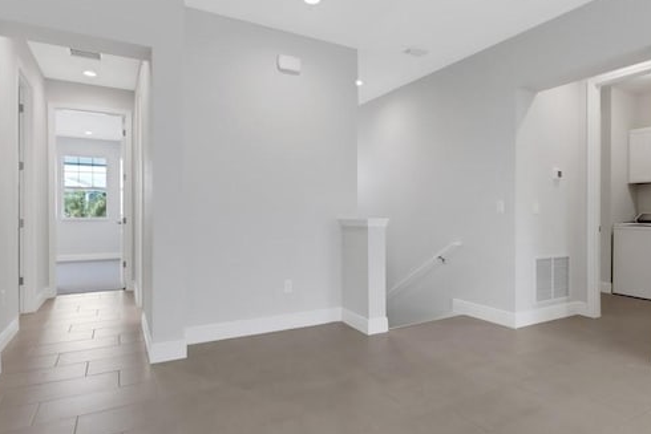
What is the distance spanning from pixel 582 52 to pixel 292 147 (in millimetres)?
2656

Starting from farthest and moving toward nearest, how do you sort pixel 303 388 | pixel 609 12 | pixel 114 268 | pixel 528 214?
1. pixel 114 268
2. pixel 528 214
3. pixel 609 12
4. pixel 303 388

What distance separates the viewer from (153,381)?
2.76m

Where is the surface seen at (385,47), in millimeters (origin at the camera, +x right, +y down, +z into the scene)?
(649, -1790, 4356)

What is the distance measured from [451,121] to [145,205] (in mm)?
3437

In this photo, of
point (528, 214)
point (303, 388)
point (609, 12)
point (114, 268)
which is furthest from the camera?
point (114, 268)

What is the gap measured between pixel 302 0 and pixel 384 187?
3.17 m

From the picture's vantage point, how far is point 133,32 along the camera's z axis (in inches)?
122

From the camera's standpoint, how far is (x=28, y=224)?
4.83 m

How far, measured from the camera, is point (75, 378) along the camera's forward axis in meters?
2.83

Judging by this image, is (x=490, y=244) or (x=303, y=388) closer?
(x=303, y=388)

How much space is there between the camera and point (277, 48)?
13.0 feet

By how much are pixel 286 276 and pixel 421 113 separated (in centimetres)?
284

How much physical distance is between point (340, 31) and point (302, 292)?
2.56 metres

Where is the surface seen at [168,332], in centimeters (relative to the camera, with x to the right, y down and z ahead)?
(-120, 89, 317)

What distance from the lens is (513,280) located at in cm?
397

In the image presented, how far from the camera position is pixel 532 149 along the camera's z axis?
4114mm

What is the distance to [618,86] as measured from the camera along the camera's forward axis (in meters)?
5.80

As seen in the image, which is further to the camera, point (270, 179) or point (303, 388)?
point (270, 179)

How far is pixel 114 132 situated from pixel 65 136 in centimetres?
143

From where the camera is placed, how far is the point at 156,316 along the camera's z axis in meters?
3.14

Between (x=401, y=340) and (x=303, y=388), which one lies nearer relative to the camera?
(x=303, y=388)

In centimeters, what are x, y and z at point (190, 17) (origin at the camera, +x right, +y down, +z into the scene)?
(-114, -170, 362)
